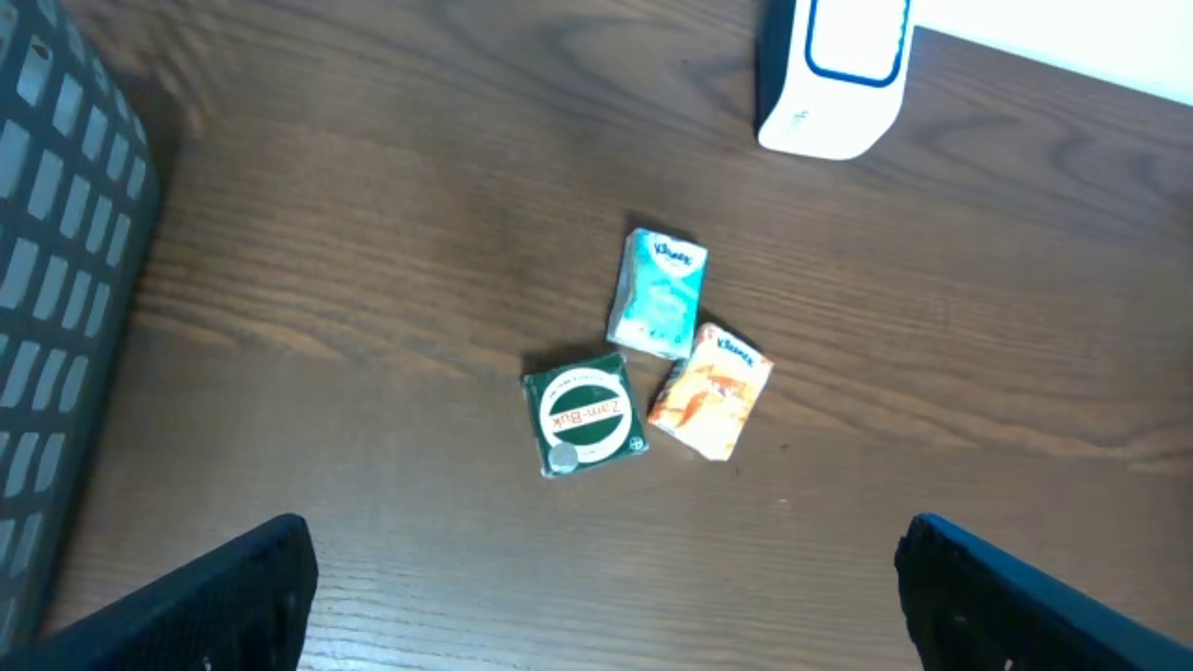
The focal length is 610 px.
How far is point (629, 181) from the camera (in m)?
0.42
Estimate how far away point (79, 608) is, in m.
0.31
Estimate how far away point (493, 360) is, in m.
0.38
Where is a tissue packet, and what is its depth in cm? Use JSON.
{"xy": [657, 301], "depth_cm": 37.5}
